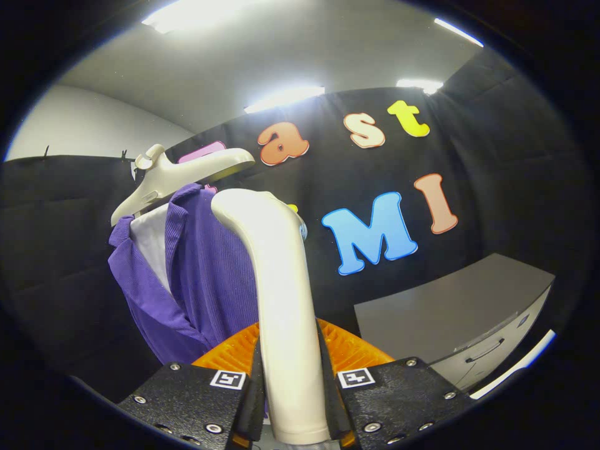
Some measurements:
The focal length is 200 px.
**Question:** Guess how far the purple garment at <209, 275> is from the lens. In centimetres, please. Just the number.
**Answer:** 27.0

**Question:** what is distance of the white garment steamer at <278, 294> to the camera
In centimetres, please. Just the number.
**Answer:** 10.3

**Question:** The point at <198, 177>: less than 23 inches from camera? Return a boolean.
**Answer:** True

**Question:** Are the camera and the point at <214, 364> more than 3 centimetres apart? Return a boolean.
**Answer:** True

